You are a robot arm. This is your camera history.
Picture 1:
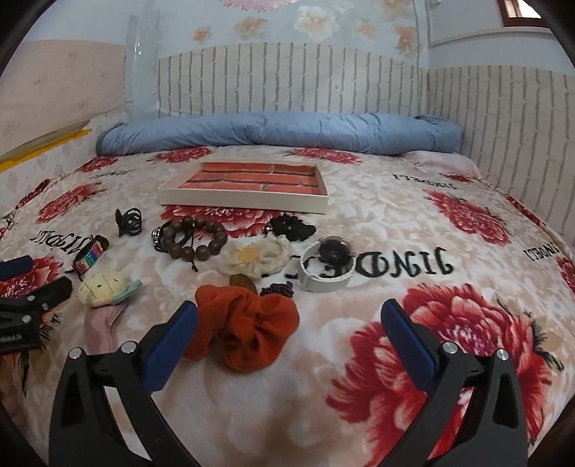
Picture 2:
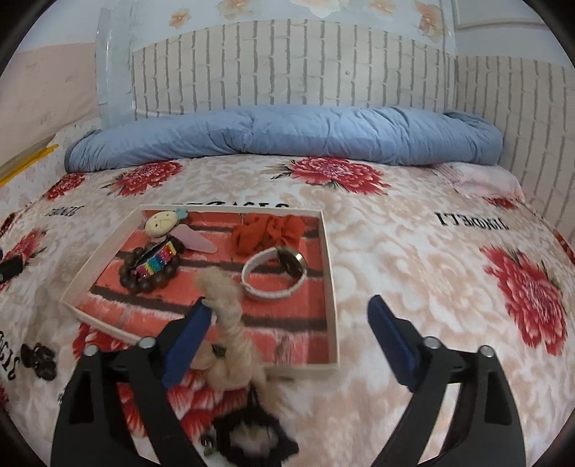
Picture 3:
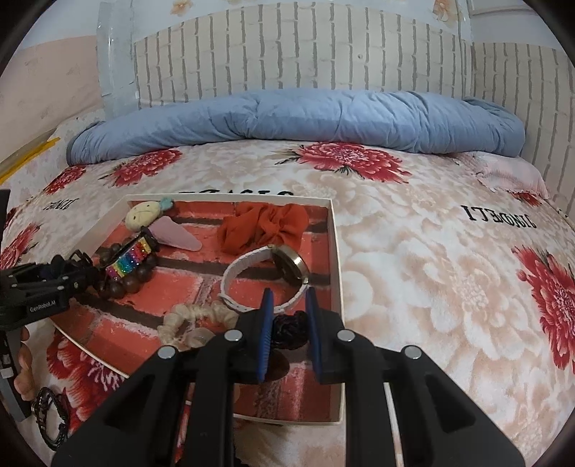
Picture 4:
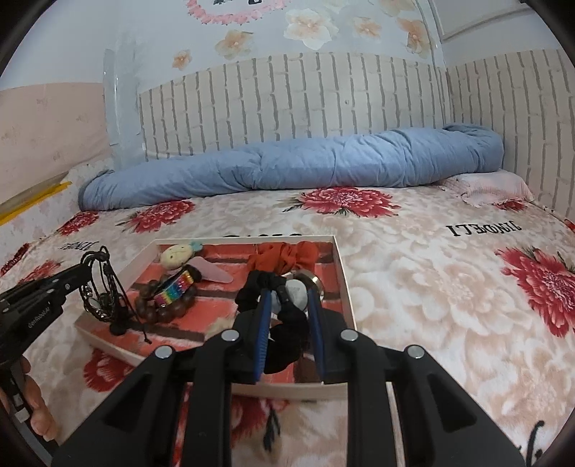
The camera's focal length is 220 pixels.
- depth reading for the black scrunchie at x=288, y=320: 11 cm.
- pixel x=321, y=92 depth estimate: 93 cm.
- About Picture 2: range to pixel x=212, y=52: 77 cm.
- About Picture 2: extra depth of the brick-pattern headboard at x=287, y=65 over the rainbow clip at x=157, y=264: 59 cm.
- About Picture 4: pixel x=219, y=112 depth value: 99 cm.
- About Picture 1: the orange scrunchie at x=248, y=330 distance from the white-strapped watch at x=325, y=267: 15 cm.
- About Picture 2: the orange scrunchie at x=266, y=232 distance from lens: 28 cm.
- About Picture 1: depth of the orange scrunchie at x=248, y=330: 13 cm.
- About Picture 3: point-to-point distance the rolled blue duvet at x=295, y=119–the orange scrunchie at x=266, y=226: 47 cm.
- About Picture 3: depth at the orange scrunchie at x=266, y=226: 21 cm.
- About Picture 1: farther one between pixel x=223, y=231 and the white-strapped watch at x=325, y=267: Pixel x=223, y=231.
